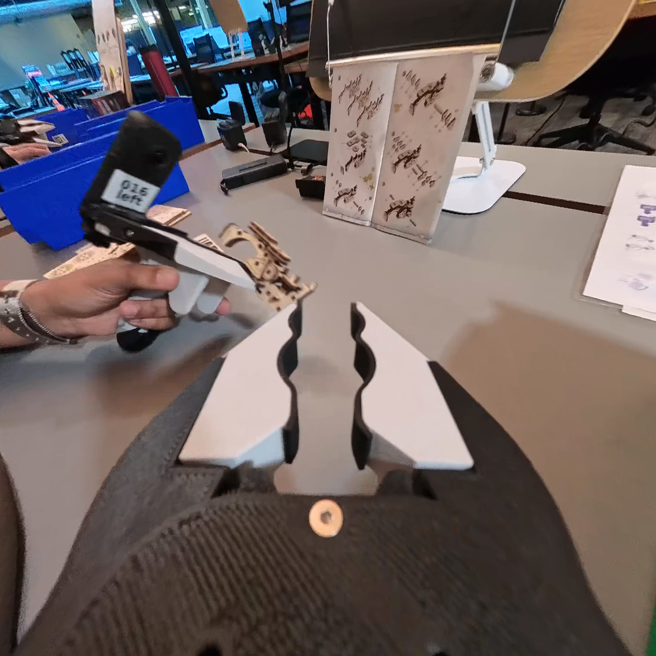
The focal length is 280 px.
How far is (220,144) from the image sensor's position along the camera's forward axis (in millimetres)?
807

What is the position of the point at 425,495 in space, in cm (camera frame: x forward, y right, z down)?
(6.4, 2.3, 3.9)

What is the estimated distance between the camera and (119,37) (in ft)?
2.85

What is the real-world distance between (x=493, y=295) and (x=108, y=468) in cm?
35.5

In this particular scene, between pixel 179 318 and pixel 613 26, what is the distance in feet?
1.47

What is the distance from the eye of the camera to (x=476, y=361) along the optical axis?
8.60 inches

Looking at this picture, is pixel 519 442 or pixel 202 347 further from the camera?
pixel 202 347

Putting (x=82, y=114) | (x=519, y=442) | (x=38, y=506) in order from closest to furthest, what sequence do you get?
(x=519, y=442), (x=38, y=506), (x=82, y=114)

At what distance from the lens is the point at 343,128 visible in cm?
34.9

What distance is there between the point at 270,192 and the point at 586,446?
53.8 centimetres

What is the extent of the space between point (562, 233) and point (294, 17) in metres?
3.45

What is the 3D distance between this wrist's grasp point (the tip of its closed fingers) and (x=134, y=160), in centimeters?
22.9

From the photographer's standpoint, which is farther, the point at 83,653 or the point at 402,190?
the point at 402,190

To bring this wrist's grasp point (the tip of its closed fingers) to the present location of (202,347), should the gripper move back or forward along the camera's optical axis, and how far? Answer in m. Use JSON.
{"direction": "forward", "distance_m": 0.125}

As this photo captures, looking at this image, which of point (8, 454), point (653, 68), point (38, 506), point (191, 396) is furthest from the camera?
point (653, 68)

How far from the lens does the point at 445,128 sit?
0.884 ft

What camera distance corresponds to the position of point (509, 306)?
0.25 m

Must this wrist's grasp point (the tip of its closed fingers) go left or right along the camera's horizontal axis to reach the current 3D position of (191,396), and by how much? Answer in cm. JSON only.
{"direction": "left", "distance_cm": 3.9}

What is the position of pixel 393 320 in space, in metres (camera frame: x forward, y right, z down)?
(0.260, 0.062, -0.007)

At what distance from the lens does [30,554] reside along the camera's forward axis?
18.1 centimetres

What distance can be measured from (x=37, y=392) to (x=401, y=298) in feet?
1.23

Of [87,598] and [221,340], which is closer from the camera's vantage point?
[87,598]

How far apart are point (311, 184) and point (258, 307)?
0.850ft

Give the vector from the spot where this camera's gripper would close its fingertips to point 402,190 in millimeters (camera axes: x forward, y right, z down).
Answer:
(170, 88, -147)

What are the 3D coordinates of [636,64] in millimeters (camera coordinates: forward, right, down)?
(1314, 1471, -1257)

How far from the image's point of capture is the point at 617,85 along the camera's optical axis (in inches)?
56.76

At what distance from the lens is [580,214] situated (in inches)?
12.52
